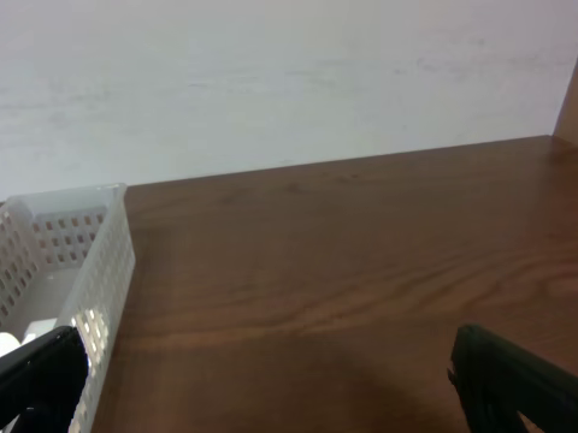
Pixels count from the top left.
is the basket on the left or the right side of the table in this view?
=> the basket is on the left side of the table.
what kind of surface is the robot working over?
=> it's a brown surface that looks like a wooden tabletop.
What is the depth value of the pale wall at (240, 72)?
=> 543 mm
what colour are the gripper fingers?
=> the gripper fingers are black.
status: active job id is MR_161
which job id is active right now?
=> the active job id is MR_161.
